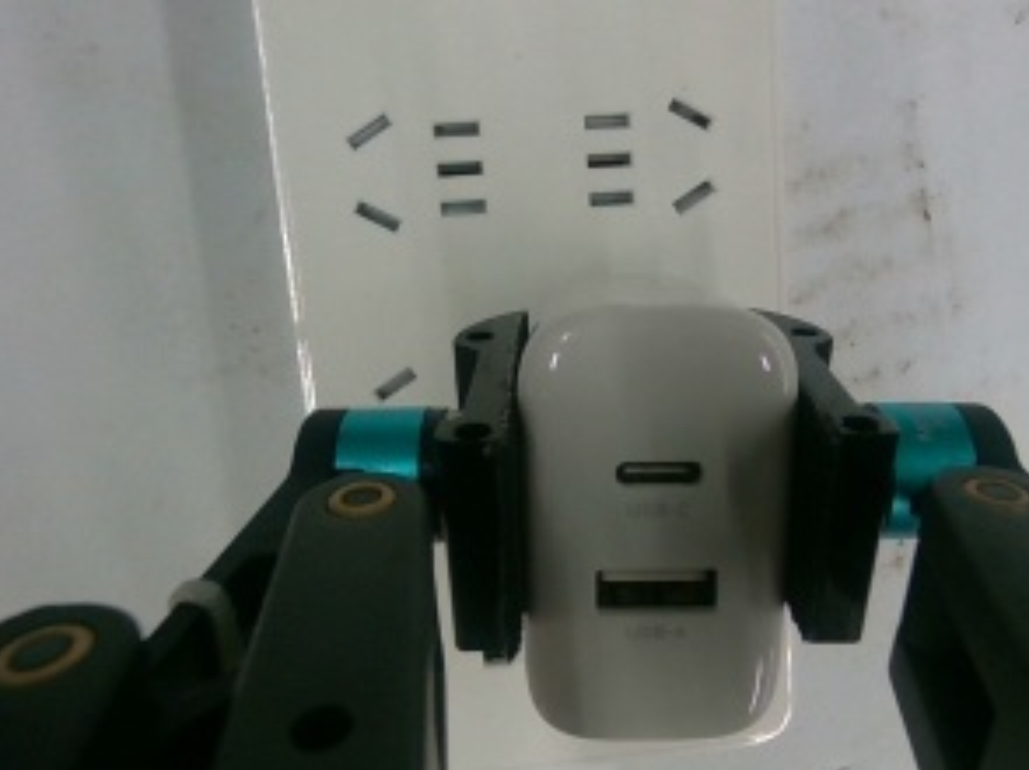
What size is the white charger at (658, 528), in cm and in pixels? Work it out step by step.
True size ≈ 5.8 cm
Edge pixels: (658, 302), (658, 736)
Apparent size = 736 − 302 = 434 px
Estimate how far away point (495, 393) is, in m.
0.091
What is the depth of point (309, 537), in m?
0.070
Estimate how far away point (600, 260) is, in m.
0.131
